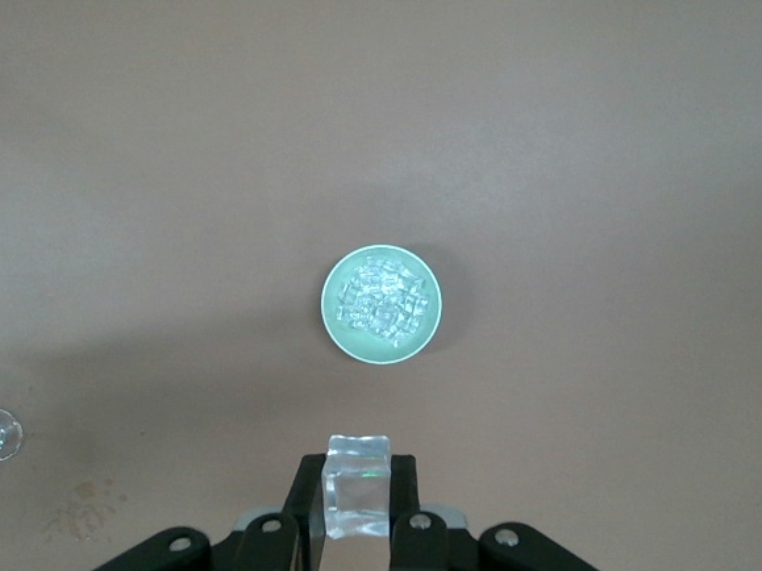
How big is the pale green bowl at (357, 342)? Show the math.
Physical size ≈ 13.6 cm
Opposite edges: (321, 304), (441, 304)
Size in pixels = 441 − 321 = 120 px
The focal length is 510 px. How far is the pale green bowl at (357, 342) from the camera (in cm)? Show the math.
Distance from the camera = focal length × physical size ÷ size in pixels = 510 × 13.6 ÷ 120 = 57.8 cm
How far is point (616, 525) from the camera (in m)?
0.65
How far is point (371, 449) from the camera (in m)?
0.15
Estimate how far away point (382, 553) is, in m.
0.66
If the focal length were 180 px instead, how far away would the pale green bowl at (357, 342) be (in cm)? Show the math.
Distance from the camera = focal length × physical size ÷ size in pixels = 180 × 13.6 ÷ 120 = 20.4 cm
